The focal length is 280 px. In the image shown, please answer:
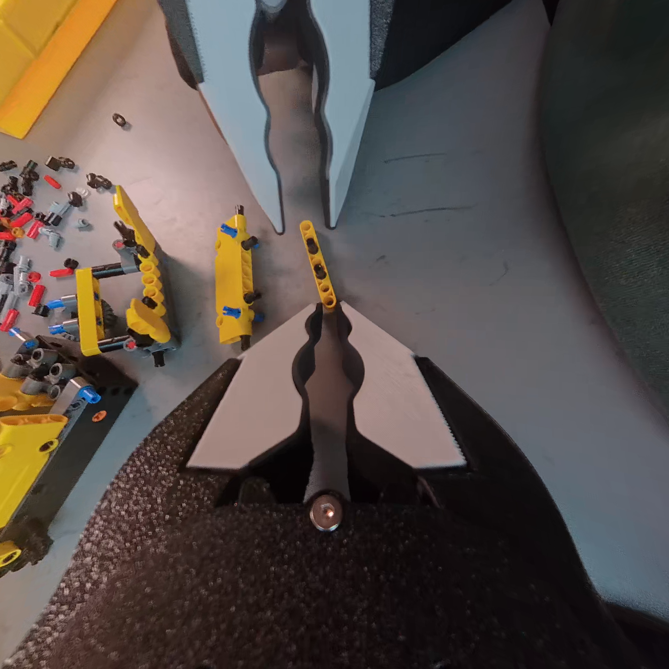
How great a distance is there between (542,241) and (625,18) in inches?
3.55

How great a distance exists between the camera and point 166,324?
0.157 metres

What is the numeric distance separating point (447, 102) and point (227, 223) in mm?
153

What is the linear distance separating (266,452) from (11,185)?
0.325 m

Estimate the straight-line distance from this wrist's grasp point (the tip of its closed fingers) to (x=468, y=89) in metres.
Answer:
0.157

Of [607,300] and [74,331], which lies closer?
[607,300]

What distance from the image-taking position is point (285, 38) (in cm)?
14.7

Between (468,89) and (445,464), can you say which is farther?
(468,89)

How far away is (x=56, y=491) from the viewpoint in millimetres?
153

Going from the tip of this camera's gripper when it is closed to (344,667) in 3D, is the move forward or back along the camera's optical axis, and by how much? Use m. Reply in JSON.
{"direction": "back", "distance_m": 0.116}

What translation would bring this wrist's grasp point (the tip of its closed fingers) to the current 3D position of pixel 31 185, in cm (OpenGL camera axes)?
(-24.3, 10.5, -7.2)

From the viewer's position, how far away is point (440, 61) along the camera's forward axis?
178 mm

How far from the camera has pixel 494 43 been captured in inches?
6.80

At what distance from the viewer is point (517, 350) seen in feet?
0.440

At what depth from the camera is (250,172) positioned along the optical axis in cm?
13.1

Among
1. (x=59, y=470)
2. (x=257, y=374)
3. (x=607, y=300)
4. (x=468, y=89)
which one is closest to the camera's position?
(x=257, y=374)

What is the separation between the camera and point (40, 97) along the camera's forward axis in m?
0.238

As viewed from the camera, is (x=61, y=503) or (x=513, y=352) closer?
(x=513, y=352)

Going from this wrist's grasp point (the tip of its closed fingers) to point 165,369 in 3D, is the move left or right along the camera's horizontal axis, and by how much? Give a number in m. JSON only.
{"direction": "left", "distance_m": 0.102}

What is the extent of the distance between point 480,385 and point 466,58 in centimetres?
20.1

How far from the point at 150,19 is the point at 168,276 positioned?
0.252 metres

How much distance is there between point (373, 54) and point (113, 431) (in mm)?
234

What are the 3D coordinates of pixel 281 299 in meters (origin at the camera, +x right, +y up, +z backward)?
(-0.031, 0.020, -0.164)

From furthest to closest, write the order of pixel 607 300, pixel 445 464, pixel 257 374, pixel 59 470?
pixel 59 470 > pixel 607 300 > pixel 257 374 > pixel 445 464

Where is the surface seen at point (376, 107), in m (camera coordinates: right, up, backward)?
(0.027, 0.146, -0.180)

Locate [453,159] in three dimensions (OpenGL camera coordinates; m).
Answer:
(0.069, 0.101, -0.162)

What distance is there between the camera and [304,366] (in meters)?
0.102
